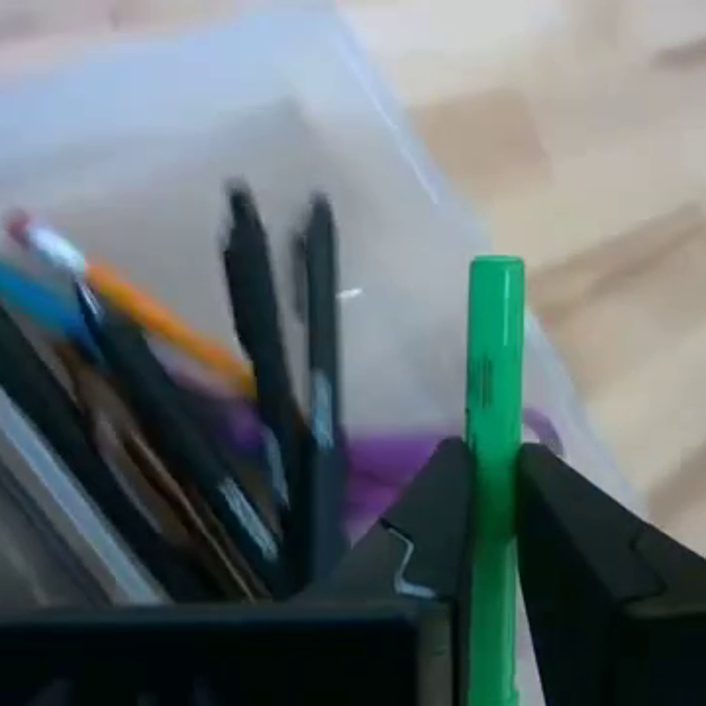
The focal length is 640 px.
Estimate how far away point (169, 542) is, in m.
0.16
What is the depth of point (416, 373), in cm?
21.8
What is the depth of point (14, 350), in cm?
15.5
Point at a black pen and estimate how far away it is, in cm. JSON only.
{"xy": [197, 457], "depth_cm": 16.0}
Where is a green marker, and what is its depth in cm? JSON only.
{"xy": [497, 273], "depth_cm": 10.2}
